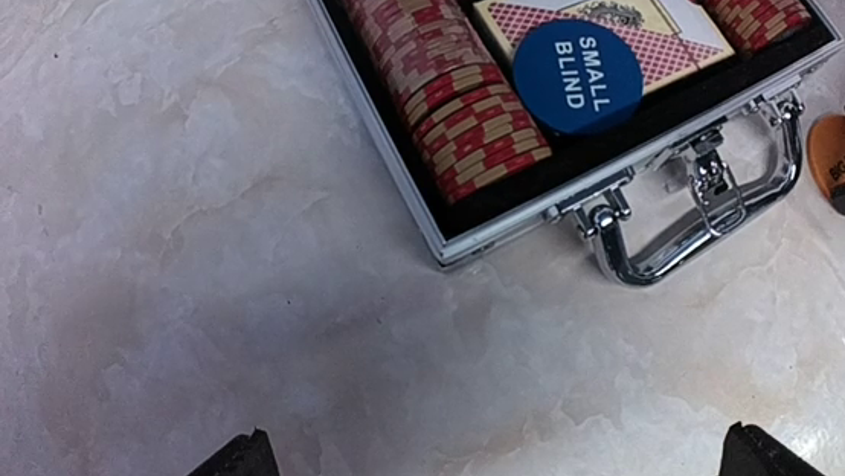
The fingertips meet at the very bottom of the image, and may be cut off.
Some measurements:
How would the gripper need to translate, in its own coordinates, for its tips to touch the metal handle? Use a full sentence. Measured from the fingertips in the gripper frame, the metal handle lies 9.0 cm to the right, 0.1 cm up and 10.9 cm forward.
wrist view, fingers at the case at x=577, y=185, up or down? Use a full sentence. Aiming the end effector at the case at x=577, y=185 requires, in the camera image, a move up.
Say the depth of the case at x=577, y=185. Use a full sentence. Looking through the camera, the case at x=577, y=185 is about 17.2 cm away.
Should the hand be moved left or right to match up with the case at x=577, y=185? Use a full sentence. Compared with the jaws, the case at x=577, y=185 is off to the right.
